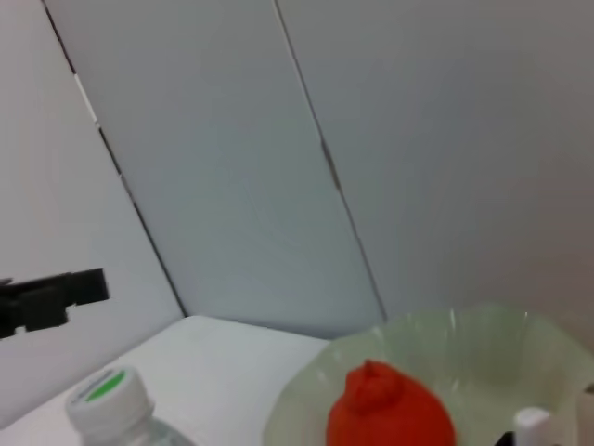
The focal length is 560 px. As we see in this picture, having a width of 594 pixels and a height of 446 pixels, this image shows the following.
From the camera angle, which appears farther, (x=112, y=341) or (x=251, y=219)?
(x=112, y=341)

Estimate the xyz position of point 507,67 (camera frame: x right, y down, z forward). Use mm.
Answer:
(126, -97, 350)

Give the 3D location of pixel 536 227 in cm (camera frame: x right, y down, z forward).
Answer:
(15.6, 0.2, 37.9)

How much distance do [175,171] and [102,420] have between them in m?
0.48

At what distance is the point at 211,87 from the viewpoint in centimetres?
56.8

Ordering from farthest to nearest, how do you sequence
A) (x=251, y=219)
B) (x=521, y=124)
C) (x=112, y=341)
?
(x=112, y=341), (x=251, y=219), (x=521, y=124)

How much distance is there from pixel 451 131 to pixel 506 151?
4.3 centimetres

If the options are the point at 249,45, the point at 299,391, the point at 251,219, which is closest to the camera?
the point at 299,391

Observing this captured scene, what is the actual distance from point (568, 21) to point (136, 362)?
624 mm

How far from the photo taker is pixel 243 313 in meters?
0.73

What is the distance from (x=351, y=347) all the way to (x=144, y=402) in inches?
9.80

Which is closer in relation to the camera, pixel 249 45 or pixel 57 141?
pixel 249 45

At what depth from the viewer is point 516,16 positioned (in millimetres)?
333

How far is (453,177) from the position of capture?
0.41 metres

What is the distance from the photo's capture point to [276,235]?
0.61 metres

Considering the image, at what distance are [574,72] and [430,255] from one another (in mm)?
185

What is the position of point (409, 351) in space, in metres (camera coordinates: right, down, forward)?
(0.086, 0.103, 0.458)

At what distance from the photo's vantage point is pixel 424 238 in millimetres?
459

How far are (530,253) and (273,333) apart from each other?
357 mm

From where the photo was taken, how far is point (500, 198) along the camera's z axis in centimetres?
39.1

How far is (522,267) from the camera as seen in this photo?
401 mm

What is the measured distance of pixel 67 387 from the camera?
0.73 metres

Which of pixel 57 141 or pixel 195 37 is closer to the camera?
pixel 195 37
